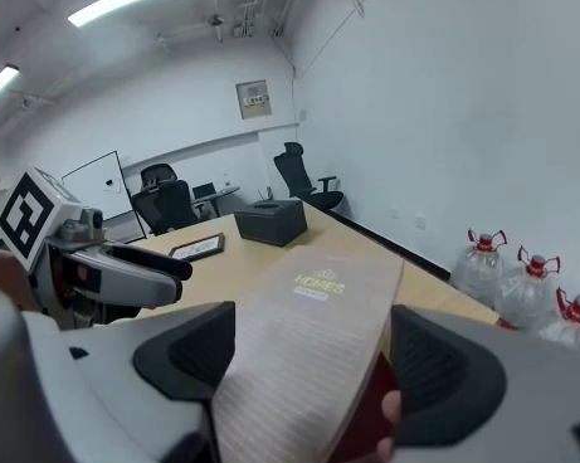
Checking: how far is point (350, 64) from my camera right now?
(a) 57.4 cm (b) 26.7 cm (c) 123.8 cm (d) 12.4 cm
c
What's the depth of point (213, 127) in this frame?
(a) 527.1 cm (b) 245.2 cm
b
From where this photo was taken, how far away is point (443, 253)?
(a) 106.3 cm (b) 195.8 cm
a
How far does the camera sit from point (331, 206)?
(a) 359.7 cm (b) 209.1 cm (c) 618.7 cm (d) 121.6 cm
b
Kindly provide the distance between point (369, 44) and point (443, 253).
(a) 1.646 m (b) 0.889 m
a
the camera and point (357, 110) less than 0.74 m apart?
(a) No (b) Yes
a
